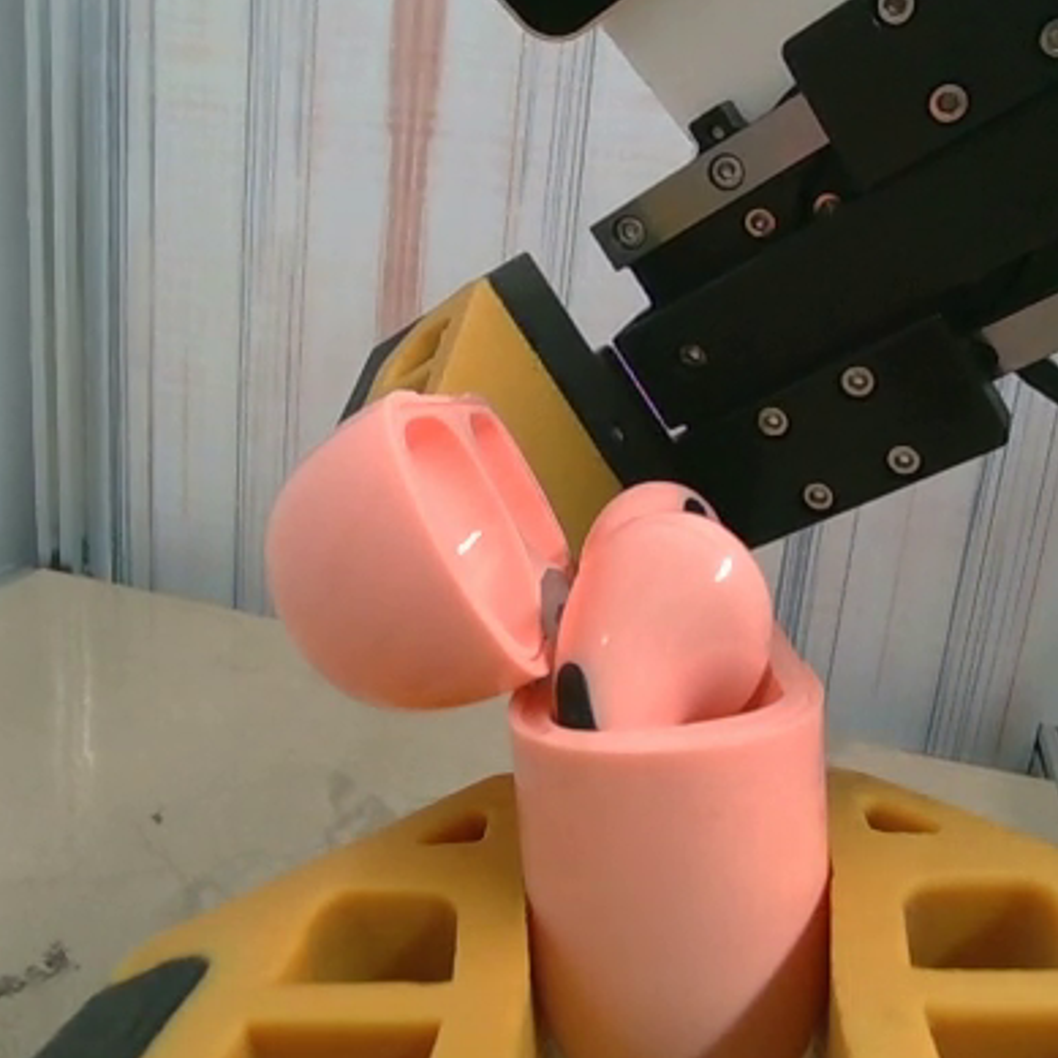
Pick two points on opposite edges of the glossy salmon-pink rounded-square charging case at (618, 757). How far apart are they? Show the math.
Real size ≈ 4.9 cm
Endpoints: (384, 397), (805, 1044)
Apparent size = √((805 - 384)² + (1044 - 397)²) = 772 px
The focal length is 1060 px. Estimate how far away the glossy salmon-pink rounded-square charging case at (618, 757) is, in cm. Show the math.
Distance from the camera = focal length · real size / apparent size = 1060 · 4.9 / 772 = 6.7 cm
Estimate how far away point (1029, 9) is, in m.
0.14
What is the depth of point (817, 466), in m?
0.17
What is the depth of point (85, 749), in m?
0.55
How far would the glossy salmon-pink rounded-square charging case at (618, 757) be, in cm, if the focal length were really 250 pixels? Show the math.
Distance from the camera = focal length · real size / apparent size = 250 · 4.9 / 772 = 1.6 cm
